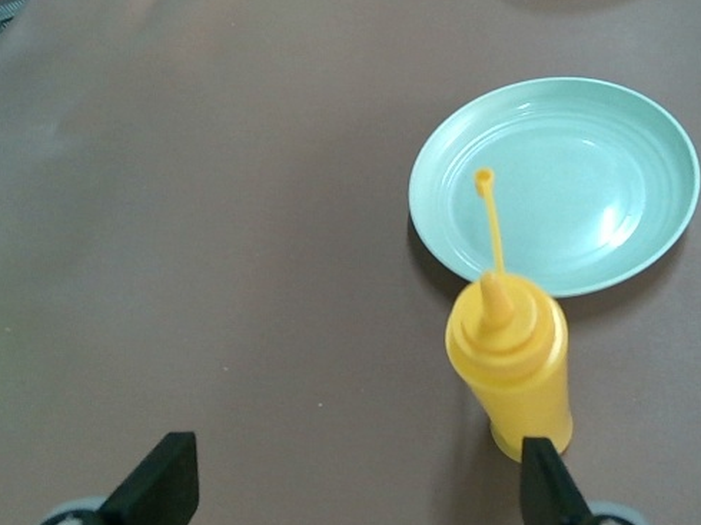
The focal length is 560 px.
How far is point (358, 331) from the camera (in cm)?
39.1
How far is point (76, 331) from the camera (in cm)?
46.1
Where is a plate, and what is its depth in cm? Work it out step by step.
Position in the image: (595, 188)
Edge pixels: (417, 157), (692, 210)
Apparent size = √((692 − 417)² + (210 − 157)²) = 280 px
Actual size ≈ 19.7 cm
Distance = focal length × actual size / apparent size = 560 × 19.7 / 280 = 39.4 cm
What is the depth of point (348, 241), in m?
0.438
